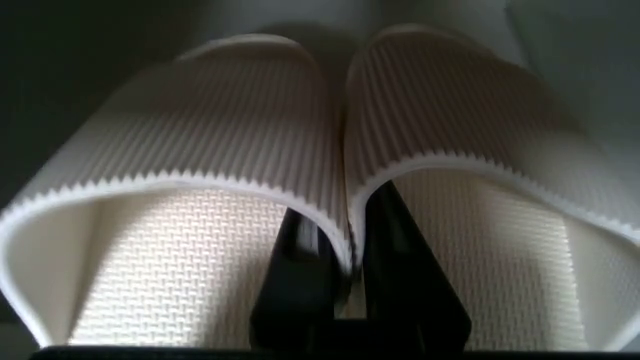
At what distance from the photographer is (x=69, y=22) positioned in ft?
0.76

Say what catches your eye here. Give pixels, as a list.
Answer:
- white slippers [200,149]

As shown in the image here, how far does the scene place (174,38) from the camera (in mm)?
234

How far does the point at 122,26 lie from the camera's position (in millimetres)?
225

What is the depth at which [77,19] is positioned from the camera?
23.1 cm
